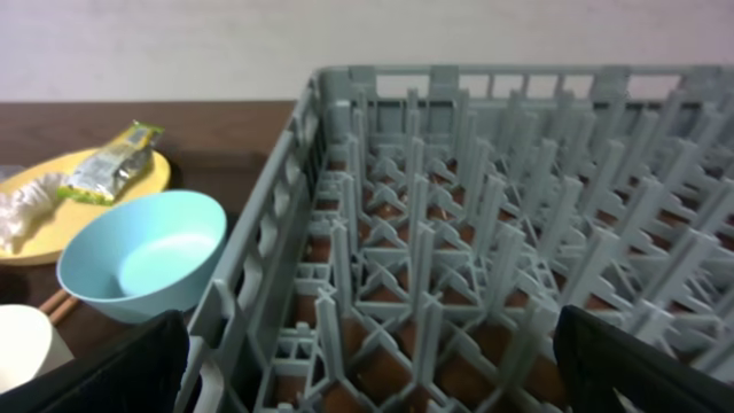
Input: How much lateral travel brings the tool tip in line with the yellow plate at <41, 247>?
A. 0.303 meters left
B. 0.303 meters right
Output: A.
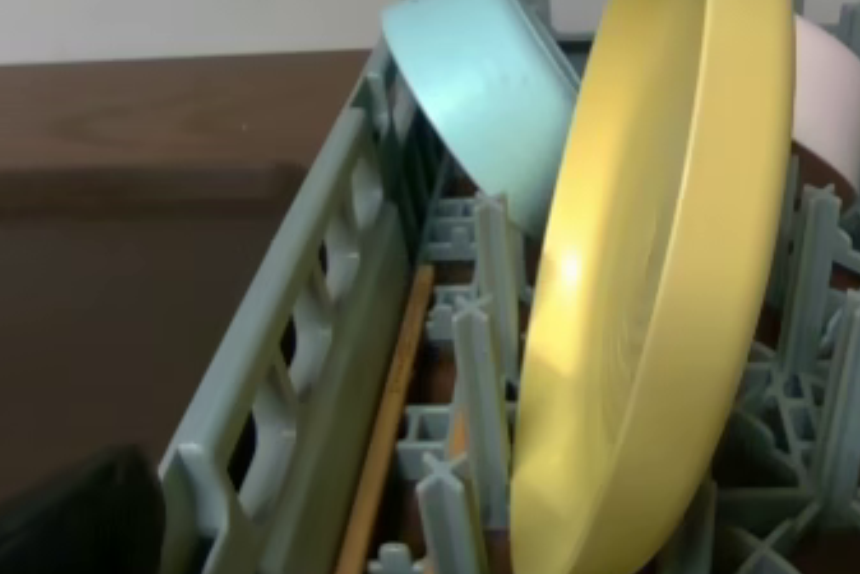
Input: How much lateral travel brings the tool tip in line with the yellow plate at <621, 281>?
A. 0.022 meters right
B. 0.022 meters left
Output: A.
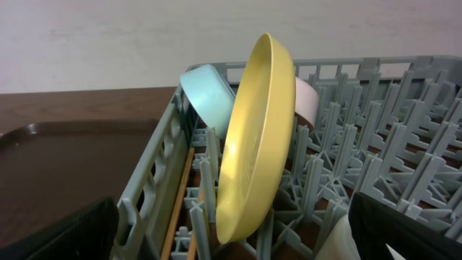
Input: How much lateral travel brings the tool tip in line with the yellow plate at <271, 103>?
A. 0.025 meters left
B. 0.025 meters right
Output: B.
